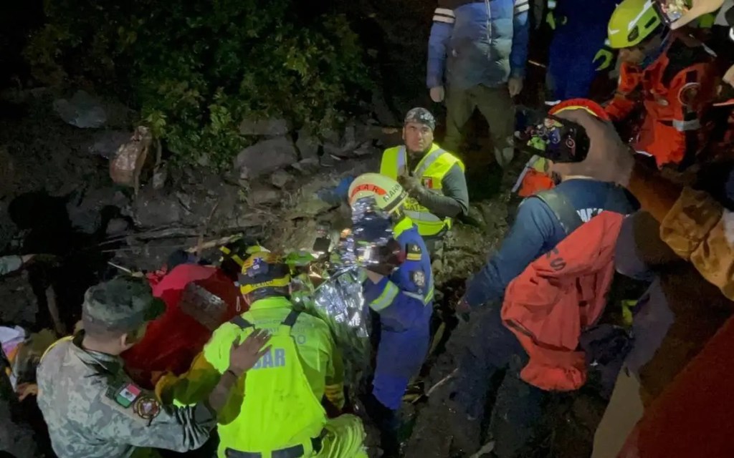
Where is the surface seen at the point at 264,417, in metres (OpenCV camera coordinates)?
(-0.55, 1.00, 2.89)

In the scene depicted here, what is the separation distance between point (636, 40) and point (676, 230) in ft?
7.65

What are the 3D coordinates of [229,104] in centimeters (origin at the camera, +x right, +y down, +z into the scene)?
(-171, -155, 673)

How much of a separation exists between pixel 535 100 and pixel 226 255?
361cm

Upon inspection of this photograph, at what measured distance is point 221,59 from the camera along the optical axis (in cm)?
678

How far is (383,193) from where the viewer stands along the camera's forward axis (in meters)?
3.80

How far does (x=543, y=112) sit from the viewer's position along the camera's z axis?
10.4ft

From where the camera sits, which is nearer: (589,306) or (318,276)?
(589,306)

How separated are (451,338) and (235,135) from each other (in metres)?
3.81

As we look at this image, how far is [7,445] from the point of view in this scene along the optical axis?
3.26 meters

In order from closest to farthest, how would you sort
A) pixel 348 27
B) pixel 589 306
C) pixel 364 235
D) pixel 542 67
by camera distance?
pixel 589 306 → pixel 364 235 → pixel 542 67 → pixel 348 27

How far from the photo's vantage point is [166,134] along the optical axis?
6695mm

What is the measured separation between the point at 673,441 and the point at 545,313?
163cm

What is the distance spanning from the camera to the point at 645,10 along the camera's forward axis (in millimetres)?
3432

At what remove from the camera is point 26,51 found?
6.98m

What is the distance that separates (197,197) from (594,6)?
15.5 feet

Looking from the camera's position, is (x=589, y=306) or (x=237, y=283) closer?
(x=589, y=306)

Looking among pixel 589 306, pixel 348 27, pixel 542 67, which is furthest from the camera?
pixel 348 27

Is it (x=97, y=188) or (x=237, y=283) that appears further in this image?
(x=97, y=188)

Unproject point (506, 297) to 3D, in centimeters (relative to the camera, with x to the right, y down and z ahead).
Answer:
(74, 36, 290)

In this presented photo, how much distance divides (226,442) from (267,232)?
3197mm

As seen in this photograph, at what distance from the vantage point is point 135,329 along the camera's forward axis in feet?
9.64

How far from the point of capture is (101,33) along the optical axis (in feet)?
22.2
